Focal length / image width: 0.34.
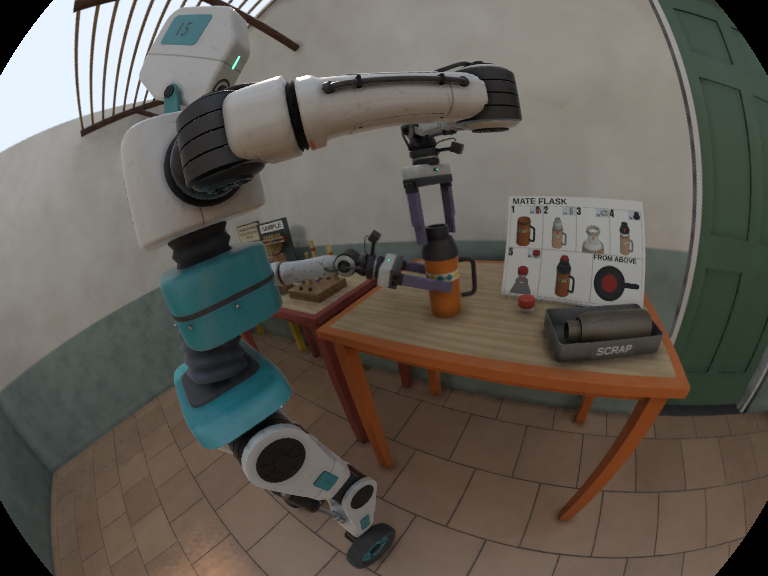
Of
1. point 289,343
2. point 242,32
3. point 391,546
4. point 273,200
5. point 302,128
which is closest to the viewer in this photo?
point 302,128

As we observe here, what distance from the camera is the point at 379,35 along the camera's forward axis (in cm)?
78.8

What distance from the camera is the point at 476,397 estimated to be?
130.8 cm

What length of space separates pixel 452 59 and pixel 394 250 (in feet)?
2.956

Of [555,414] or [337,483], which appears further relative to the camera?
[555,414]

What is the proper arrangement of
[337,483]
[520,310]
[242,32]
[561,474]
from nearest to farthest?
[242,32], [337,483], [520,310], [561,474]

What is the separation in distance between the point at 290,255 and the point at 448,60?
1.304 meters

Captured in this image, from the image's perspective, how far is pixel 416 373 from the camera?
1539 mm

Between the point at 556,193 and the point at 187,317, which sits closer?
the point at 187,317

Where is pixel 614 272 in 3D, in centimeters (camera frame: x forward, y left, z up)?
(50.1, -59.7, 4.0)

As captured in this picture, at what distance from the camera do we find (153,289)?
166.2 cm

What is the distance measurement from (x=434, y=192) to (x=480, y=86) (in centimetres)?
83.3

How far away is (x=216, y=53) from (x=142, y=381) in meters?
2.558

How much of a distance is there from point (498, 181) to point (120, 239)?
2623mm

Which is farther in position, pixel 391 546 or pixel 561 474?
pixel 561 474

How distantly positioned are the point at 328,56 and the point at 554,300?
4.756 feet

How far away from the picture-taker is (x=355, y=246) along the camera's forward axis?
1385 mm

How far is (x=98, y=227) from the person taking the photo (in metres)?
1.174

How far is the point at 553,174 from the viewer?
0.734 m

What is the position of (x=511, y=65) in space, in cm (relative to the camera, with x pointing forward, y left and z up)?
(62.2, -45.1, 78.6)

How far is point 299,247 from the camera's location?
165.8 cm

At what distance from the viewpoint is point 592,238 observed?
0.547m

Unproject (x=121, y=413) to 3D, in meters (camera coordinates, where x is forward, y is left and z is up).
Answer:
(1.304, 2.313, -1.106)
